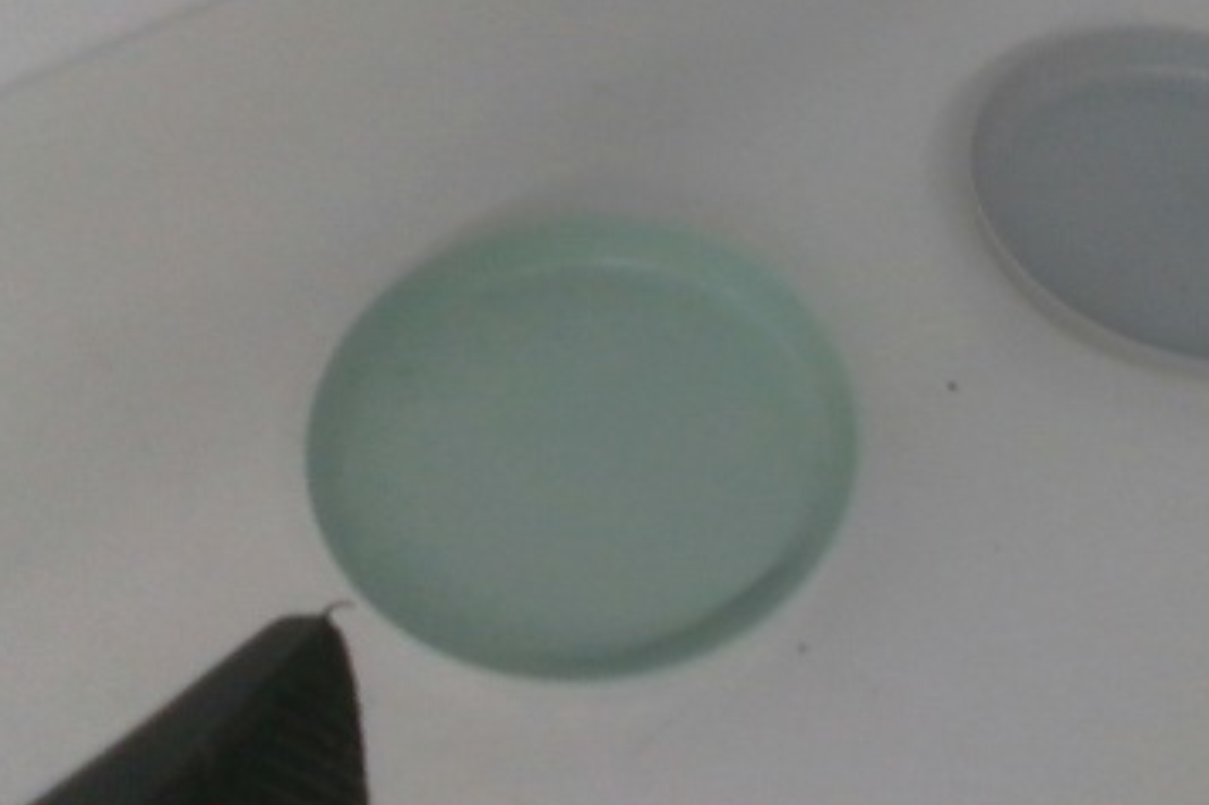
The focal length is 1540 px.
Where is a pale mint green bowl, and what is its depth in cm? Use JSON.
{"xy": [585, 405], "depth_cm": 57.0}
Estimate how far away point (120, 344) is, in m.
0.575
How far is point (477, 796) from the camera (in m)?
0.474
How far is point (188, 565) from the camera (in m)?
0.518
